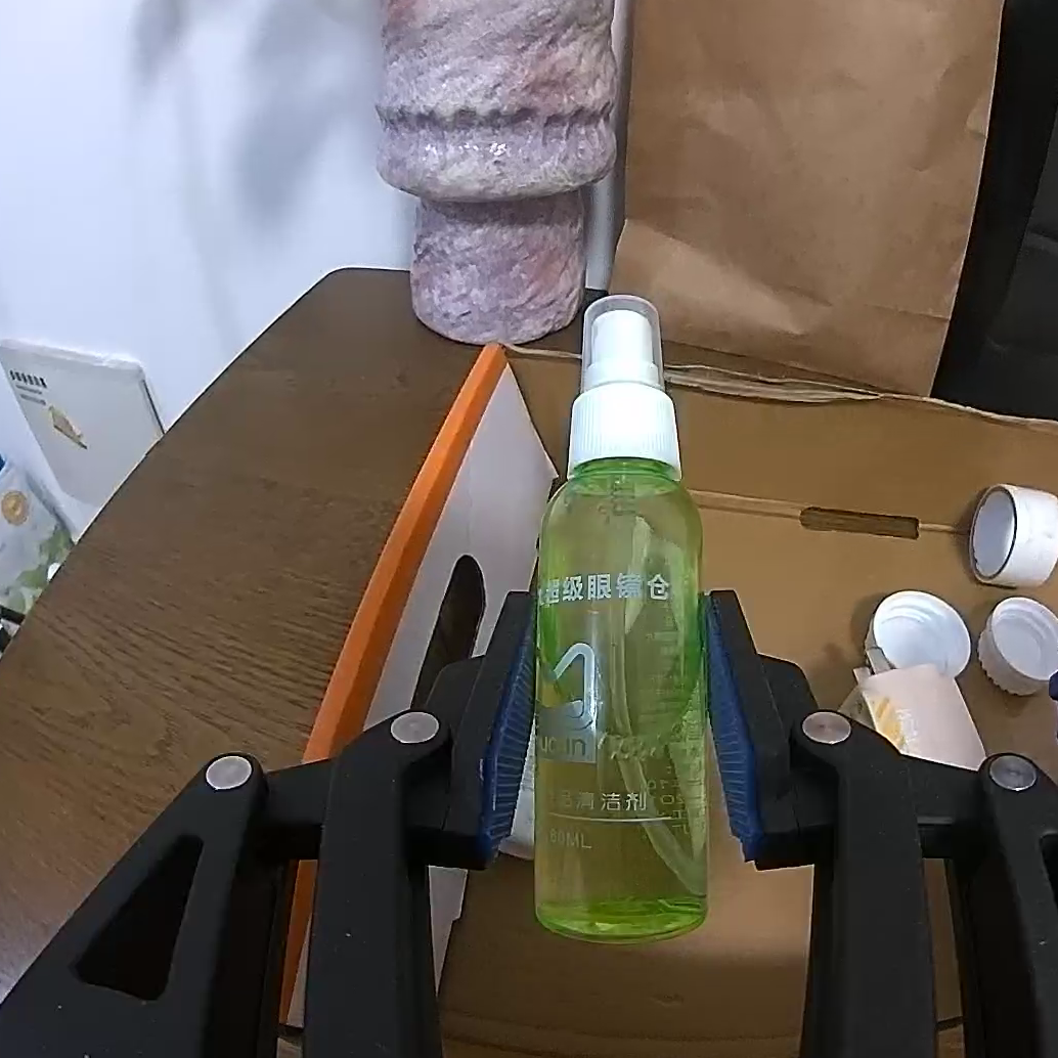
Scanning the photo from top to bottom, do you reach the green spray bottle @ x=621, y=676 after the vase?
Yes
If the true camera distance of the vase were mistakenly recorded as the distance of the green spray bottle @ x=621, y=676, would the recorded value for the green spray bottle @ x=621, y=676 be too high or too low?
Too high
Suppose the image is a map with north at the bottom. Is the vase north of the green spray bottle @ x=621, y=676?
No
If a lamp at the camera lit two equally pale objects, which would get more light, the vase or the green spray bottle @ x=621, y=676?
The green spray bottle
